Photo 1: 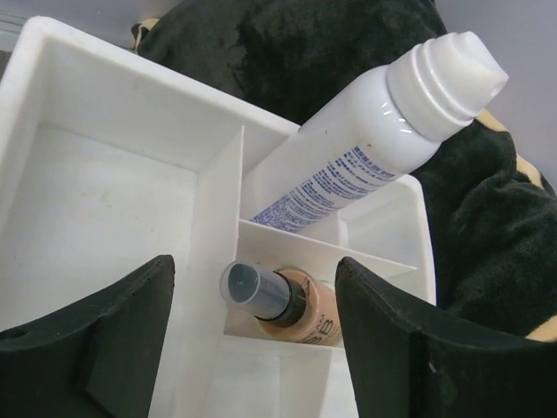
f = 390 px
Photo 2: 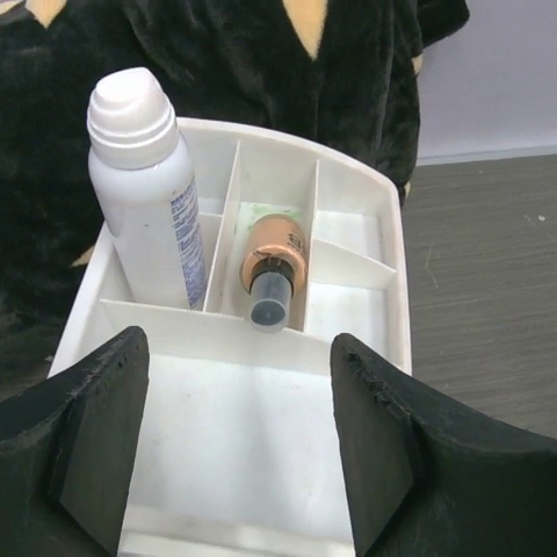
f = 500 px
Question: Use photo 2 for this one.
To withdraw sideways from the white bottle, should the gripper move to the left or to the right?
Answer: Right

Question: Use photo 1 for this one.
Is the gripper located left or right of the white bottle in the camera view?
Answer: Left

